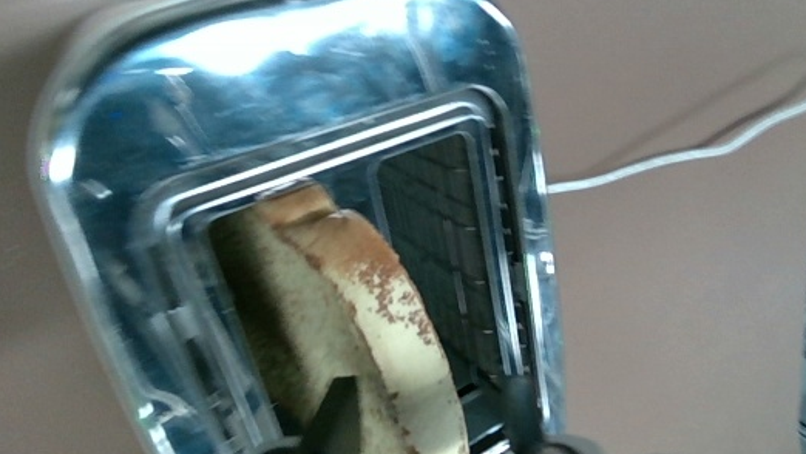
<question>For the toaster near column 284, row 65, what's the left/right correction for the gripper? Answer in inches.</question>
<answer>1.6 to the left</answer>
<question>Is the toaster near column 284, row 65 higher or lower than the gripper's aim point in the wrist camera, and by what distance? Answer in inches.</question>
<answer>3.7 up</answer>
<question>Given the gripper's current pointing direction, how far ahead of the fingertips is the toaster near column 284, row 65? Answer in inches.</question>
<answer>0.3</answer>
